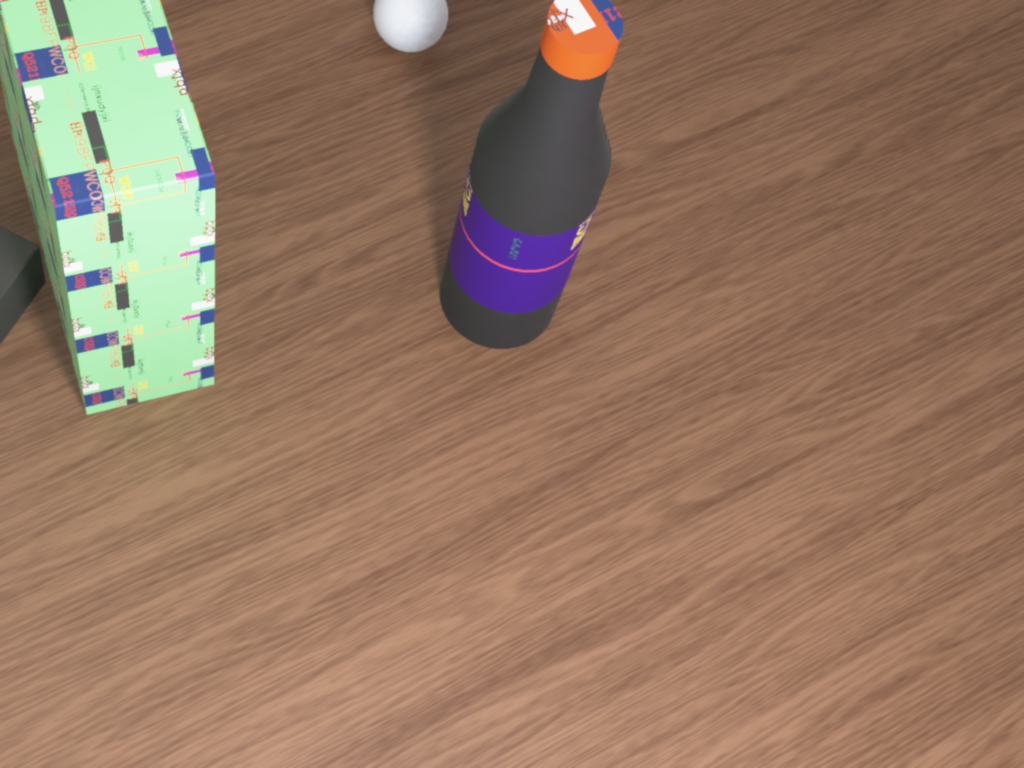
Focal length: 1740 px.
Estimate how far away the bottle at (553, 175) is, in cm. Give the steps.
Real size ≈ 5.8 cm
Opposite edges: (473, 154), (602, 188)
Size in the image = √((602 - 473)² + (188 - 154)²) = 133 px
Depth = focal length × real size / size in the image = 1740 × 5.8 / 133 = 75.9 cm
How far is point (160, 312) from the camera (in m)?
0.755
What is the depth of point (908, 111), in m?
0.976
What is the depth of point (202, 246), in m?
0.714
